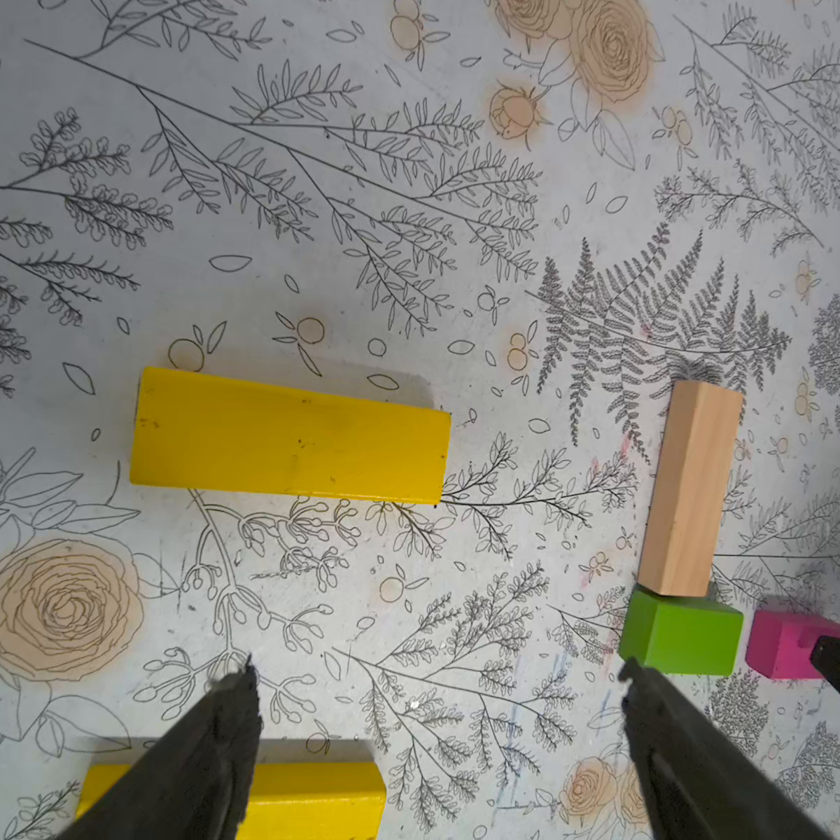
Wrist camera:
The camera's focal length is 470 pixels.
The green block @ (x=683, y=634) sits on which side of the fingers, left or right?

Right.

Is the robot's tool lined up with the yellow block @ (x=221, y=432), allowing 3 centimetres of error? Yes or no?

No.

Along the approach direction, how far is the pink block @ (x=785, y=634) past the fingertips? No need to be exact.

Roughly 11 centimetres.

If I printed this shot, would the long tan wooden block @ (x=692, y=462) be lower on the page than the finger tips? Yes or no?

No.

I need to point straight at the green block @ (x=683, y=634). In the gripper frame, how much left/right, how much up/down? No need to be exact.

Right 11 centimetres and down 8 centimetres.

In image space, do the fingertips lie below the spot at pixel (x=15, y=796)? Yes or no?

No.

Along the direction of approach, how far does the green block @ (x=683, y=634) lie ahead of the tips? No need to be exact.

Roughly 8 centimetres.

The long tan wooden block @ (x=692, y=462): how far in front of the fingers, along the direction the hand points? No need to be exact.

Roughly 11 centimetres.

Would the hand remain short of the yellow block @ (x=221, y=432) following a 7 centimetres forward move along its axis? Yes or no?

No.

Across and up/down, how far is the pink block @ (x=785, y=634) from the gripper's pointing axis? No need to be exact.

Right 18 centimetres and down 11 centimetres.

